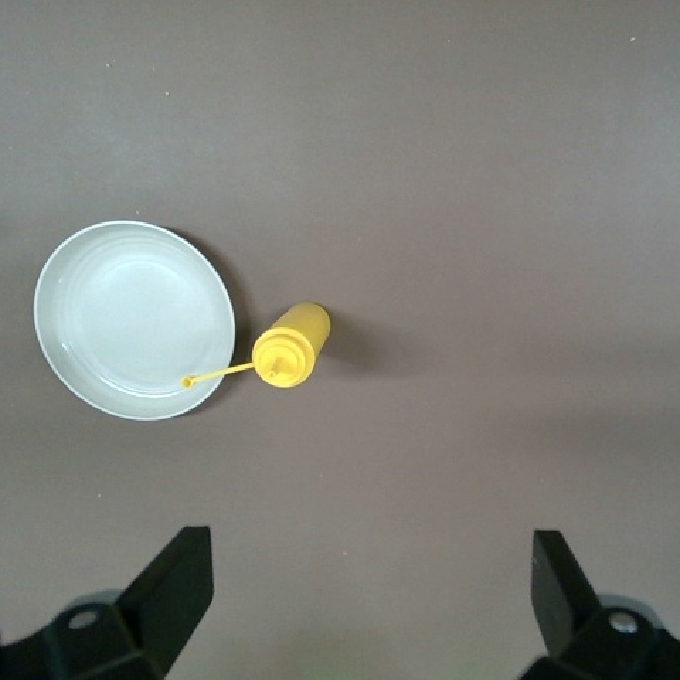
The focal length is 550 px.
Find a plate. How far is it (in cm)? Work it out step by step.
Position in the image: (133, 310)
Endpoints: (34, 320), (234, 320)
Size in the image = 234 − 34 = 200 px
Physical size ≈ 19.7 cm
Distance = focal length × physical size ÷ size in the image = 550 × 19.7 ÷ 200 = 54.2 cm
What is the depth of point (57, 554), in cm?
61.7
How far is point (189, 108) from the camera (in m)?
0.512
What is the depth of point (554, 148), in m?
0.514
